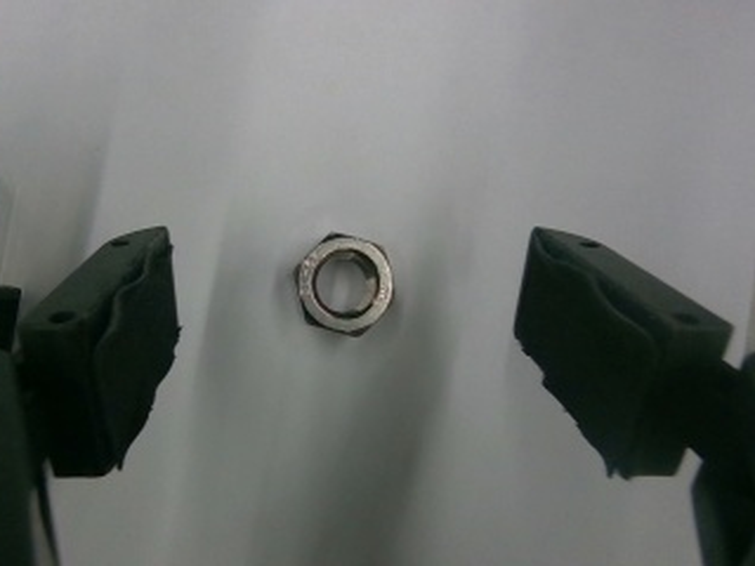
What's the distance from my viewpoint to the small silver metal nut?
114 mm.
Would the small silver metal nut go between two walls 40 mm apart?
Yes.
